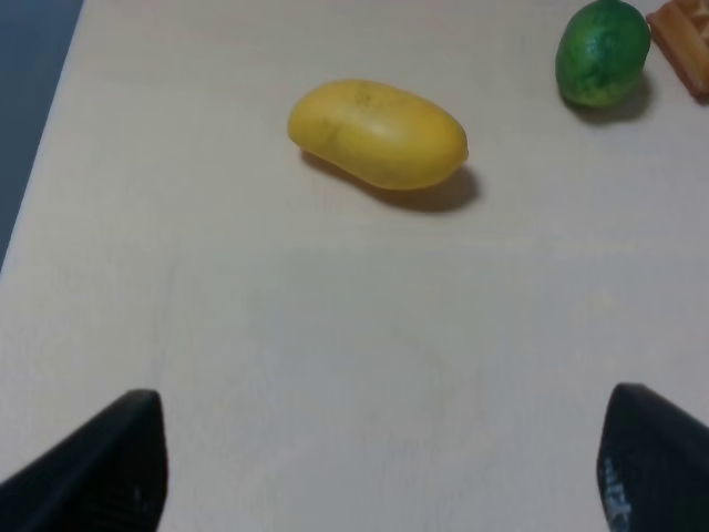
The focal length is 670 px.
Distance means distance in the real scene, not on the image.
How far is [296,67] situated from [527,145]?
0.17m

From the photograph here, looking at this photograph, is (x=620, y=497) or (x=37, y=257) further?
(x=37, y=257)

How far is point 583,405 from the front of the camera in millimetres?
336

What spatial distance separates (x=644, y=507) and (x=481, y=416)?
0.25 metres

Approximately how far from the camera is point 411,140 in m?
0.37

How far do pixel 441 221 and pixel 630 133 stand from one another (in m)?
0.15

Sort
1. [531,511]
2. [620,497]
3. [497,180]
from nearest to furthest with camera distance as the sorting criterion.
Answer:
[620,497]
[531,511]
[497,180]

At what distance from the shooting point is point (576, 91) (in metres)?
0.44

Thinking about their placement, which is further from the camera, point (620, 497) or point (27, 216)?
point (27, 216)

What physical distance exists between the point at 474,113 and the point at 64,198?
268mm

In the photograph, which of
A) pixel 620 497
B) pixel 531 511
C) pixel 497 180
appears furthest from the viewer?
pixel 497 180

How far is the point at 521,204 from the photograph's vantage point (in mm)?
415

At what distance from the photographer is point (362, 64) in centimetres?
47.8

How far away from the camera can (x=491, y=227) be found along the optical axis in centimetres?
40.3

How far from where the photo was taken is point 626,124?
45.5 cm

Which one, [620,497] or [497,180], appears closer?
[620,497]

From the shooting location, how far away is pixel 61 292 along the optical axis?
0.37 m

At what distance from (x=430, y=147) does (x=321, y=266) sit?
0.09 metres

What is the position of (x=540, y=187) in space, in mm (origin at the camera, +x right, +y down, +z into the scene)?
(117, -46, 423)

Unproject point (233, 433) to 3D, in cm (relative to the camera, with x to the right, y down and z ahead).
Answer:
(-5.8, 8.3, 32.5)

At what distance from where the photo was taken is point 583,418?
1.088 feet

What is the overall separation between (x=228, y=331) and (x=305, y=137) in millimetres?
124

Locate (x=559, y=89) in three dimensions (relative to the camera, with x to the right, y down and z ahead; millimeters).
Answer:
(137, -114, 449)
